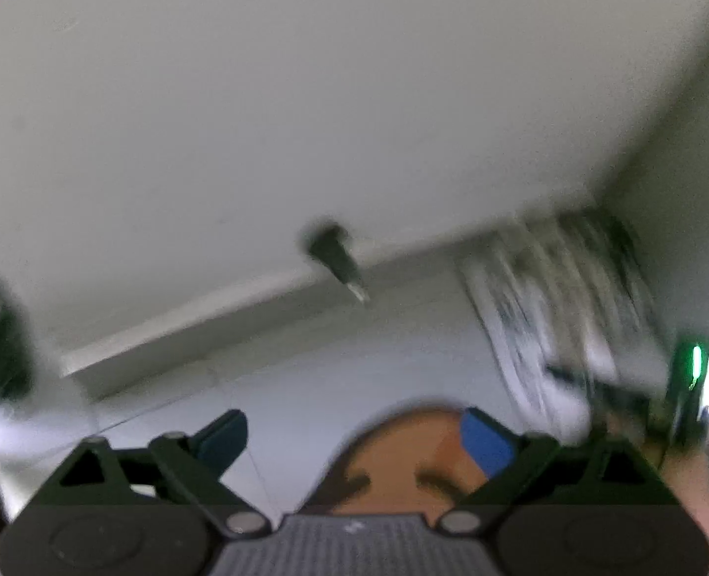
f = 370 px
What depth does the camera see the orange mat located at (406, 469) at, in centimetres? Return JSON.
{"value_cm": 34.1}
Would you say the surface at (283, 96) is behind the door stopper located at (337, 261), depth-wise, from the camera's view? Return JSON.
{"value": false}
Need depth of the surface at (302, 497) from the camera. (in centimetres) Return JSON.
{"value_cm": 30.5}
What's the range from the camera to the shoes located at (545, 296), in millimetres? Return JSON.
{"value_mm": 395}
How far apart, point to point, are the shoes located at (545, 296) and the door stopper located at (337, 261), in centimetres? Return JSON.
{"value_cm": 25.7}
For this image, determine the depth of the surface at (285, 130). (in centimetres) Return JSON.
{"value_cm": 21.1}
